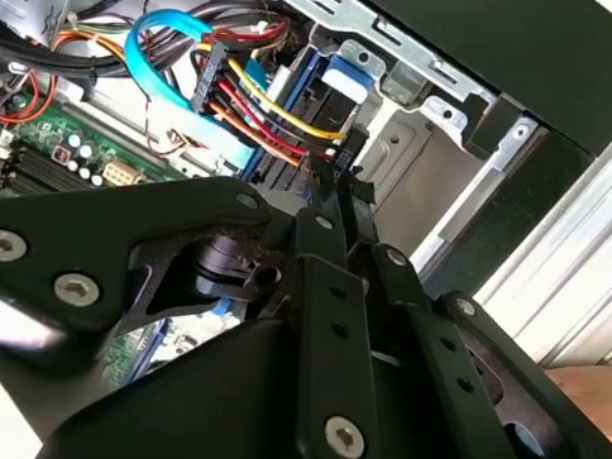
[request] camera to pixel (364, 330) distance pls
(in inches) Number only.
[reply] 3.4
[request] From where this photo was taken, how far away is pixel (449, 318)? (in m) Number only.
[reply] 0.118
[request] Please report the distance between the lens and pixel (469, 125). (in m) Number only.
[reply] 0.177
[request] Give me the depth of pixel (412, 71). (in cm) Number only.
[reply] 18.2
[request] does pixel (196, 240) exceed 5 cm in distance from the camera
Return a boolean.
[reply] True
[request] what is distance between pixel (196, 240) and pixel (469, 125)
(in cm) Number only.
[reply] 11.5
